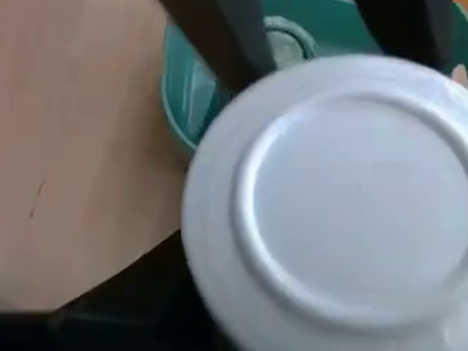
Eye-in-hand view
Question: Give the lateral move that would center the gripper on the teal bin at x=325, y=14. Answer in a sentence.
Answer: The side offset from the fingertips to the teal bin works out to 0.9 inches to the right.

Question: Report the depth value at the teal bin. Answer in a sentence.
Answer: The camera is separated from the teal bin by 13.7 inches.

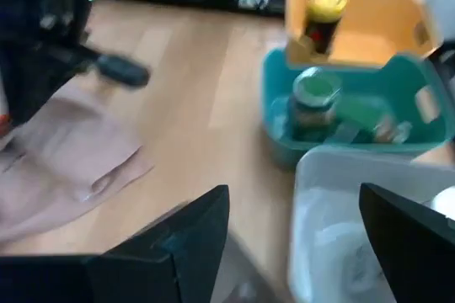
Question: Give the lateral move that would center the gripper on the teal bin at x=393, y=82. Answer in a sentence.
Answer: The side offset from the fingertips to the teal bin works out to 6.5 inches to the right.

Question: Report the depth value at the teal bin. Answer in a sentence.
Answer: The camera is separated from the teal bin by 15.0 inches.

